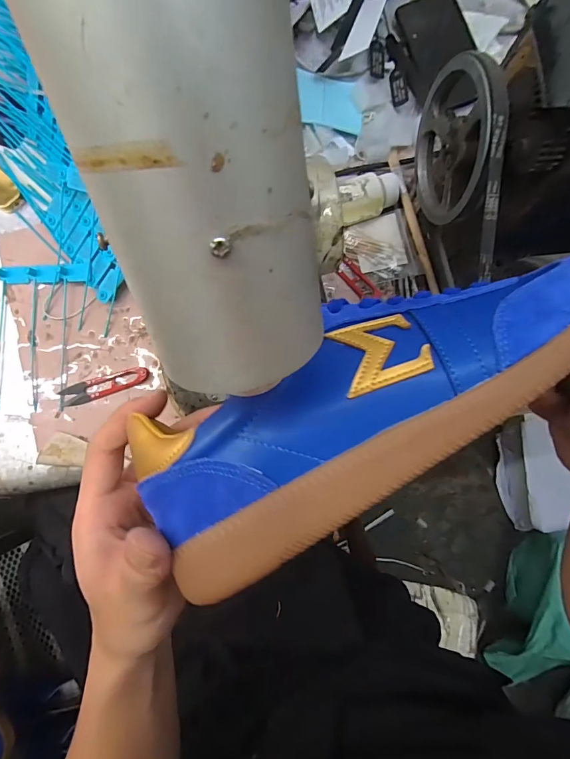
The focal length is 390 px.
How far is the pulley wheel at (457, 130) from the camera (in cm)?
32.2
